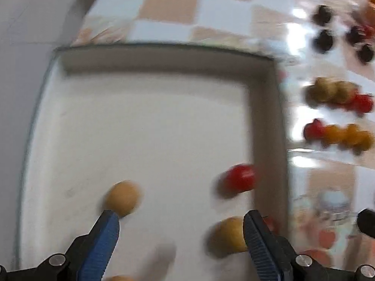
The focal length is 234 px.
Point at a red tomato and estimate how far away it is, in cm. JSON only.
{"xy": [238, 179], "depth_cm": 17.3}
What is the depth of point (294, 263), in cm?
7.3
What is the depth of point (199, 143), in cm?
20.0
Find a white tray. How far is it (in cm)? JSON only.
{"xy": [148, 122], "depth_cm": 20.3}
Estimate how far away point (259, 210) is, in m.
0.187
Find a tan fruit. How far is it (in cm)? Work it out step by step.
Location: (122, 197)
Edges: (110, 189), (137, 206)
Apparent span = √((137 - 110)² + (206 - 189)²) = 32 px
Physical span ≈ 2.3 cm
Distance from the camera = focal length × physical span / apparent span = 234 × 2.3 / 32 = 16.8 cm
